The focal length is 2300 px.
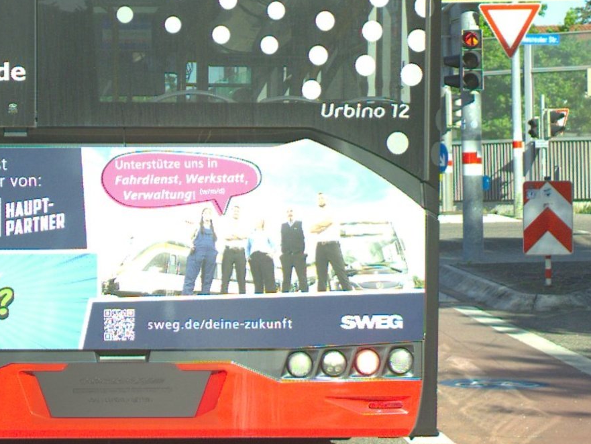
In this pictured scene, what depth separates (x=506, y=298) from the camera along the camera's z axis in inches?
951

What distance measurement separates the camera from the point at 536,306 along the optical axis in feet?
75.6

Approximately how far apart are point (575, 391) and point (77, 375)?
22.4 feet

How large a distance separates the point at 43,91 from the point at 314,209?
1.16 metres

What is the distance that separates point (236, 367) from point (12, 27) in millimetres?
1596

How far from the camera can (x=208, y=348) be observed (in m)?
9.05

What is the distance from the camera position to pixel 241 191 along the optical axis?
904 centimetres

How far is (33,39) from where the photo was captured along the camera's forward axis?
8.98m

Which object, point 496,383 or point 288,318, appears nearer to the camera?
point 288,318

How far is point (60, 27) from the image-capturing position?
9008 mm

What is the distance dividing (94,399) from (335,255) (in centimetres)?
111

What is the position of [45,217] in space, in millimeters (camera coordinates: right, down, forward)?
(-985, -19, 9018)

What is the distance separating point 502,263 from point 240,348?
19.4m

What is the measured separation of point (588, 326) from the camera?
20.8 meters

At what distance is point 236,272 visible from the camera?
9073 millimetres

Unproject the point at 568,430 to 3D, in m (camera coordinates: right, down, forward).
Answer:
(1.55, 1.18, 13.21)

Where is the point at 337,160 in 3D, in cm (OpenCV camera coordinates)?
(17, -24, 911)

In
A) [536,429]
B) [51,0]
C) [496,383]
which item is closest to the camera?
[51,0]

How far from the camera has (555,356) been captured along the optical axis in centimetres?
1781

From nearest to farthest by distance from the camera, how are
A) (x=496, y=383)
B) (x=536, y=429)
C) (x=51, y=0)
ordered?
(x=51, y=0), (x=536, y=429), (x=496, y=383)

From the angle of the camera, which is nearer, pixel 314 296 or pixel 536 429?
pixel 314 296

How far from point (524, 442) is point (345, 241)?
3.68 metres

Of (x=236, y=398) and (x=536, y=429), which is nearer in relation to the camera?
(x=236, y=398)
